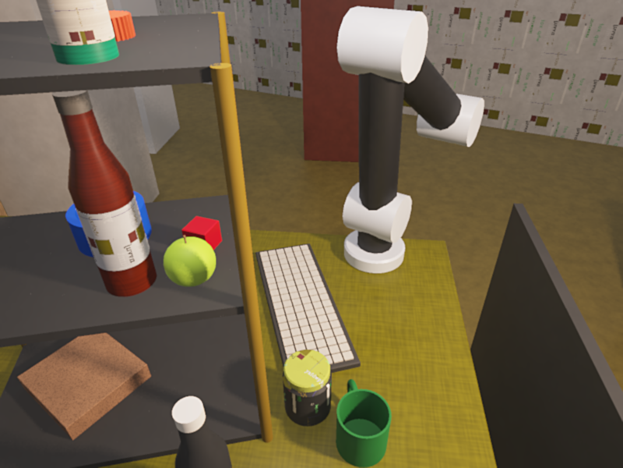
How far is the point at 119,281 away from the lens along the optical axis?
50.2cm

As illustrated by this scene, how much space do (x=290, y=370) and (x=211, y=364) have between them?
0.186 meters

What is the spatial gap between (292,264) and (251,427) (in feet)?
1.258

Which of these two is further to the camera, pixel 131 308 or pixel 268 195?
pixel 268 195

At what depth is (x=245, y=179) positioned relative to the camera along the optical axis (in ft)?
8.645

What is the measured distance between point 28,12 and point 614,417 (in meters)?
1.907

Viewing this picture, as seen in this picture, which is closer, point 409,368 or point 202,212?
point 202,212

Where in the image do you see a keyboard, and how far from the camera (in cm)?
[304,306], 86.4 cm

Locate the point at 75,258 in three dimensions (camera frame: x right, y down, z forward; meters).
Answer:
(-0.310, 0.032, 0.576)

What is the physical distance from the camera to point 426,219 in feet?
7.399

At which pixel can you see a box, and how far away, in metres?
(84, 381), 0.695 metres

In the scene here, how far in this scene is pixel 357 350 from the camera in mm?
795

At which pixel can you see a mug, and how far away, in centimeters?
[362, 421], 67.7 centimeters

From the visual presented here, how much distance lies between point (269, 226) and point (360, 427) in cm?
161.1

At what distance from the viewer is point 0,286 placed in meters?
0.533

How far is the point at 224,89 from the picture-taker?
353 millimetres

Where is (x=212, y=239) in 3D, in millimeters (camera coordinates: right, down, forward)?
(-131, 7, 577)

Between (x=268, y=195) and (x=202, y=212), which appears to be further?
(x=268, y=195)

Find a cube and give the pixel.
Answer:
(204,231)

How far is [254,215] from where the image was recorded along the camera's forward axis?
2.303 metres

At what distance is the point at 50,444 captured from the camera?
0.643m
